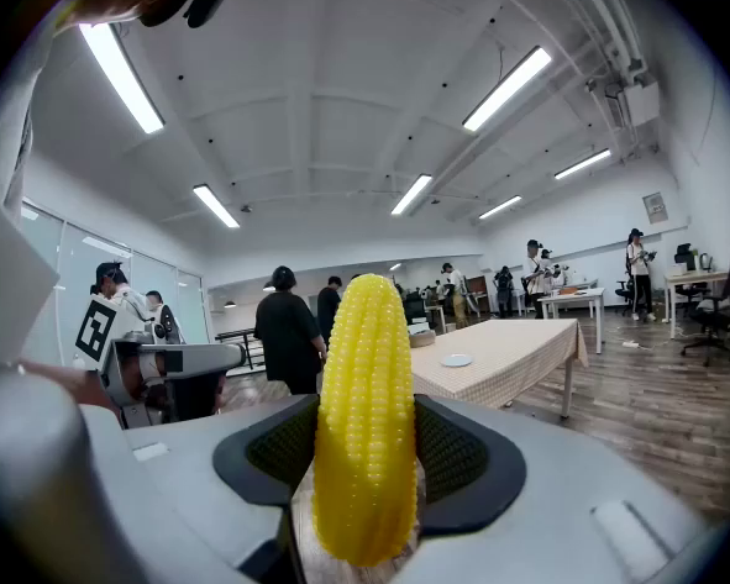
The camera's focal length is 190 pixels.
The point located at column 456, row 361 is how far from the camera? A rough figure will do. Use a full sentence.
The distance between the camera and the point located at column 456, row 361 comes out to 0.8 m.
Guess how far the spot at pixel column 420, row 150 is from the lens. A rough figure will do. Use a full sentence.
The z-distance from the camera to the spot at pixel column 420, row 150 is 2.8 m.
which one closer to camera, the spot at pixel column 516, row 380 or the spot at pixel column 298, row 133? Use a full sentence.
From the camera's viewpoint, the closer of the spot at pixel column 516, row 380 and the spot at pixel column 298, row 133 is the spot at pixel column 516, row 380.
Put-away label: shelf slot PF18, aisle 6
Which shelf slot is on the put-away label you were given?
Shelf slot PF18
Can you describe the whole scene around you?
I'm in a large room with white walls, a wood-look floor and long bright ceiling lights. Several people are standing around, and there are tables and office chairs, including a table with a checked cloth. In front of me, a yellow corn cob is held between dark gripper pads.
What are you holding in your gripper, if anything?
I'm holding a yellow corn cob.
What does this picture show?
It shows a gripper holding up a yellow corn cob in a bright room where people stand among tables and chairs.
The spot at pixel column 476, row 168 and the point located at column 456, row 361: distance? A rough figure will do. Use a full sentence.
A straight line from the spot at pixel column 476, row 168 to the point located at column 456, row 361 would be 4.2 m long.
